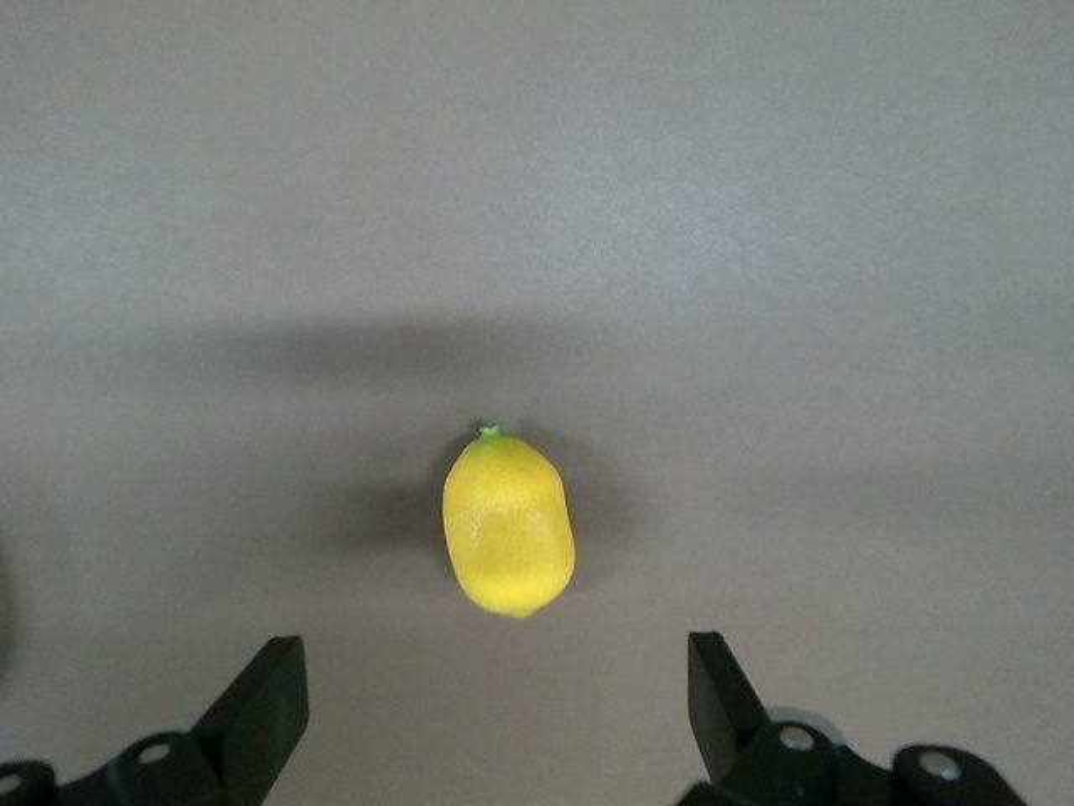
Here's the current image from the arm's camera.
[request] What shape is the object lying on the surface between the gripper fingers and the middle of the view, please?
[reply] A rounded oval
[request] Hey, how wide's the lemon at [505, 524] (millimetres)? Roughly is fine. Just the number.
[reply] 58
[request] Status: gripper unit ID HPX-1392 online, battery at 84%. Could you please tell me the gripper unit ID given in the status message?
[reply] HPX-1392
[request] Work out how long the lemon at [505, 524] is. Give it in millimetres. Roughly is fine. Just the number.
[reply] 93
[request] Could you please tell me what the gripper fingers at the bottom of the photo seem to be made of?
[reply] They seem to be made of black plastic or dark-coated metal, with metallic fasteners.
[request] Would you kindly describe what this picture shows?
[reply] A yellow lemon with a green tip lies on a plain grey surface, with two black gripper fingers visible at the bottom edge.
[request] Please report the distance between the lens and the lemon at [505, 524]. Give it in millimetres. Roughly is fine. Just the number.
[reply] 288
